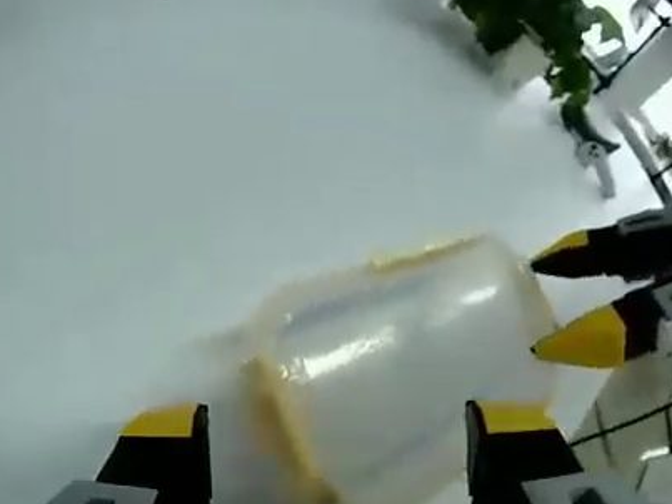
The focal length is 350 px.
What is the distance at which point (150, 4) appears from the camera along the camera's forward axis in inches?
11.22

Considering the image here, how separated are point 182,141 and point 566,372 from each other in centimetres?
41.5

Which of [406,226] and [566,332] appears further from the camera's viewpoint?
[406,226]

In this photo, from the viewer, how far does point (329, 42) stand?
0.371 m

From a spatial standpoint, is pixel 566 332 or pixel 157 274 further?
pixel 157 274

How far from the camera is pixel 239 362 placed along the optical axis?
0.186 m

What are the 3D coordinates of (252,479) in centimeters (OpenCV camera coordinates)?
(-4.5, 12.3, 15.8)

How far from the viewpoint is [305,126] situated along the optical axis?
0.288 metres

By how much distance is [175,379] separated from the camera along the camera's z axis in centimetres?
16.6

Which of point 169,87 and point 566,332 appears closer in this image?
point 566,332

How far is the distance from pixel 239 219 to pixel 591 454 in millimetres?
2218

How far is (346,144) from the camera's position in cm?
29.8

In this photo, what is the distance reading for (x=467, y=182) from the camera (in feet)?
1.160

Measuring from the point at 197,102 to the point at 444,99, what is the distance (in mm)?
316

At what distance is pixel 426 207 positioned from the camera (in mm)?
306

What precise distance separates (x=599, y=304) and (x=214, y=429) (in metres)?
0.488

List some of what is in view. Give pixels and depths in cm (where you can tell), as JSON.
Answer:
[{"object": "clear plastic food container", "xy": [381, 357]}, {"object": "white table", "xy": [47, 141], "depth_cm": 18.2}]

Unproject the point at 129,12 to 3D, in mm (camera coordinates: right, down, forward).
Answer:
(-224, -255, 267)
